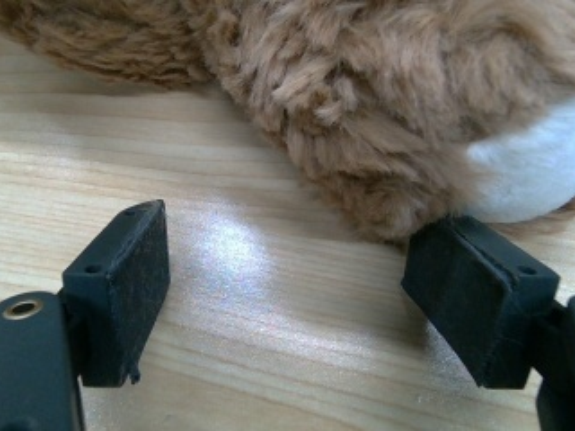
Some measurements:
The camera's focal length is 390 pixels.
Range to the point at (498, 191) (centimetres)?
8.1 centimetres
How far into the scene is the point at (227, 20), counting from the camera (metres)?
0.088 metres
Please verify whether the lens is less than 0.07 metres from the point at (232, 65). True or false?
false
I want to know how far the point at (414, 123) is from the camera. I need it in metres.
0.068 metres
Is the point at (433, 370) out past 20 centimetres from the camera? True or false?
false
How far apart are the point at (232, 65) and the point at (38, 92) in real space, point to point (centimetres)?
8.7 centimetres
